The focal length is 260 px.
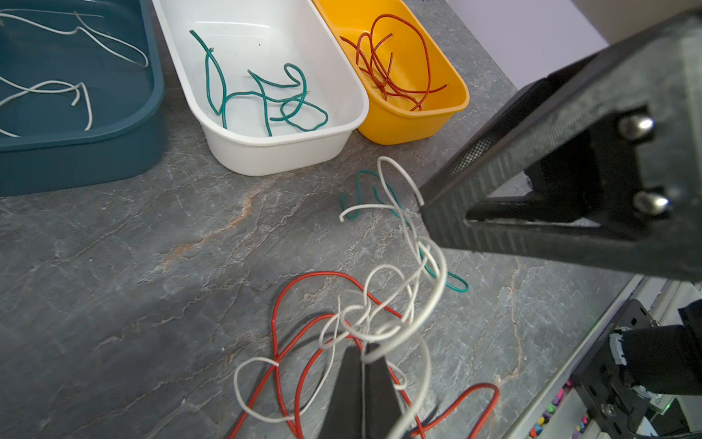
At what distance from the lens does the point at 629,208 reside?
0.259ft

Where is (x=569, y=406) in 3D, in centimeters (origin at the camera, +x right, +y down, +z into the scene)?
(22.6, 18.1, 27.3)

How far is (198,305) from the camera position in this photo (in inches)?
8.06

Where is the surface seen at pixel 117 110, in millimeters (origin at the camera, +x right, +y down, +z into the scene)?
(-213, -93, 243)

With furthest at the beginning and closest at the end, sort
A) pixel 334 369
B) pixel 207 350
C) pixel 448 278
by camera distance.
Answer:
pixel 448 278
pixel 334 369
pixel 207 350

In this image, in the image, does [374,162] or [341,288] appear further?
[374,162]

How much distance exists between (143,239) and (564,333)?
0.439 m

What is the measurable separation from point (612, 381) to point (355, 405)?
37.6 cm

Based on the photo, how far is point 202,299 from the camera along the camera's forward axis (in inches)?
8.15

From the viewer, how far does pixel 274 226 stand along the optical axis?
0.249 meters

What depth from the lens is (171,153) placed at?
0.248 meters

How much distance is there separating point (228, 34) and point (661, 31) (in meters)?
0.397

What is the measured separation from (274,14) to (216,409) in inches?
16.02

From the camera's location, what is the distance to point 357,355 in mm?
86

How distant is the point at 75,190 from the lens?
0.211m

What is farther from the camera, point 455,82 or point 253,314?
point 455,82

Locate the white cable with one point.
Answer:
[418,322]

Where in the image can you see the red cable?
[275,318]

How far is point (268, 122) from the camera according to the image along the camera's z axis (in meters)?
0.293
